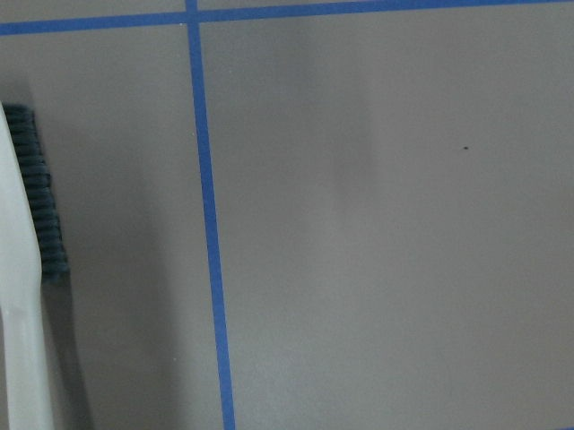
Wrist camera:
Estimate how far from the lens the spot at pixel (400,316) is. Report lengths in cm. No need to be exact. about 37 cm
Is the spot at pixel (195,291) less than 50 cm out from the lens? yes
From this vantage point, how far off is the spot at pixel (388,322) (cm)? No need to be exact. about 36 cm
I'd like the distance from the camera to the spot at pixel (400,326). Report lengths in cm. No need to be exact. about 37 cm
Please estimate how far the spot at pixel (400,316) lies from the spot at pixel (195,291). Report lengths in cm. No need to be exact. about 18 cm
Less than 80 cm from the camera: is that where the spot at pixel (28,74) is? yes
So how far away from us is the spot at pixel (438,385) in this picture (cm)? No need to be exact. about 37 cm
